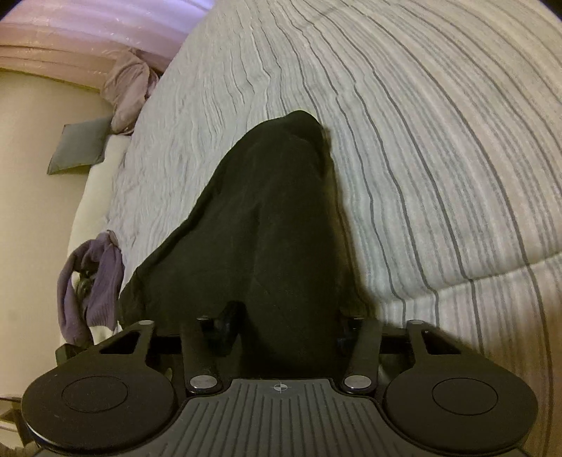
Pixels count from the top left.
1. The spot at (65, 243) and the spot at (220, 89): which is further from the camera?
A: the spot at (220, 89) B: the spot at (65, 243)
B
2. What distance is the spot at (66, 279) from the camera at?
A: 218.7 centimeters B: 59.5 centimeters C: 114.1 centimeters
B
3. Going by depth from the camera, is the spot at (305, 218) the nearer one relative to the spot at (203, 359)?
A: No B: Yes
A
